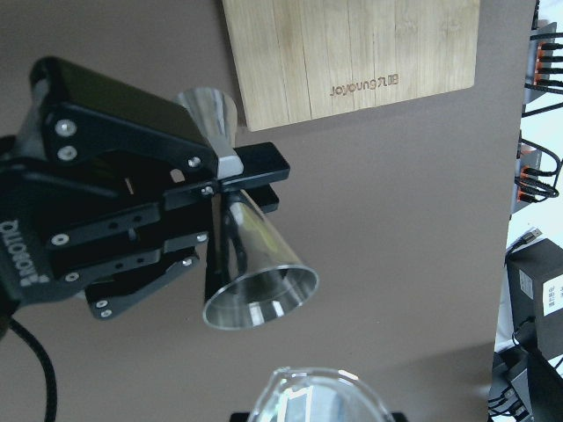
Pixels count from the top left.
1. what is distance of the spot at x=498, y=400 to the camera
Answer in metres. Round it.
0.81
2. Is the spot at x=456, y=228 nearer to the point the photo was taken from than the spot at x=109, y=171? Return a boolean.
False
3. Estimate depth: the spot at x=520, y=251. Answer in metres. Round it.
0.70
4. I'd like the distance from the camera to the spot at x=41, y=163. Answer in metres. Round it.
0.13
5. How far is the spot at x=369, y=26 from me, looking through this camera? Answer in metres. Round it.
0.37
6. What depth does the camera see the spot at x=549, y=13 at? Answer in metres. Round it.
0.52
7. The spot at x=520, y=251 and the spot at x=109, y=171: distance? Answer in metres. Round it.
0.73
